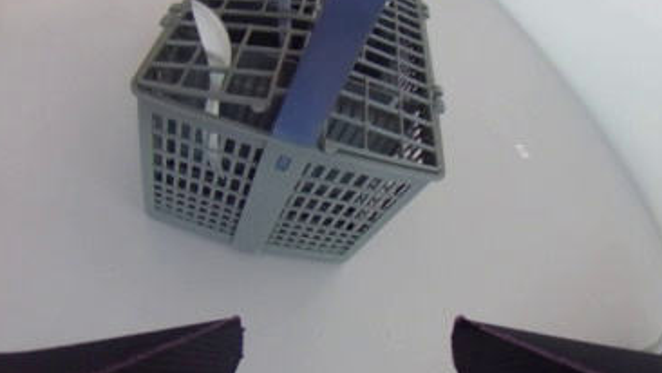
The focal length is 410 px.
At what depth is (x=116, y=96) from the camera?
11.41 inches

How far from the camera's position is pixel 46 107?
26.2 cm

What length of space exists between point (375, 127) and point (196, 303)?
148 mm

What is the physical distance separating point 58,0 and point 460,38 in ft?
1.660

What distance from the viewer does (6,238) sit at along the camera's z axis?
0.205m

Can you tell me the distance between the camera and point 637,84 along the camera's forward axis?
0.513 m

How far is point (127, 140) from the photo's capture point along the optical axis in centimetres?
27.4

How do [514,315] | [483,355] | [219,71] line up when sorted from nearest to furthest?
[483,355]
[219,71]
[514,315]

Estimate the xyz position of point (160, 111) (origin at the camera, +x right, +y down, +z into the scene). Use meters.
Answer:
(-0.076, -0.034, 0.170)

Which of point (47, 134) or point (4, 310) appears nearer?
point (4, 310)

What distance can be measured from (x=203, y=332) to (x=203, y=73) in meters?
0.127

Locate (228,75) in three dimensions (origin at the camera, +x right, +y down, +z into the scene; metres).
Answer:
(-0.044, -0.048, 0.170)

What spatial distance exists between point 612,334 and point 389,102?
36.5 centimetres

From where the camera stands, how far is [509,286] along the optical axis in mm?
327

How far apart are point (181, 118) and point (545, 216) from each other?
0.378 m

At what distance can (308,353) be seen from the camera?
9.46 inches

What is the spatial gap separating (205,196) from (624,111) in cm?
65.1

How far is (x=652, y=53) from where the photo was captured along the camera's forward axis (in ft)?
1.567

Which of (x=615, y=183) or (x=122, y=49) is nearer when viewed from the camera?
(x=122, y=49)

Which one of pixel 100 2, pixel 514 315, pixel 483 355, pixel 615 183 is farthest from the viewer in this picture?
pixel 615 183

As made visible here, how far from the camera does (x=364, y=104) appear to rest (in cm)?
19.5

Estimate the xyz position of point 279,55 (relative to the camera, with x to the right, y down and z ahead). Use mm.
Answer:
(-24, -61, 184)

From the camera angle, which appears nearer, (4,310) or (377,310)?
(4,310)
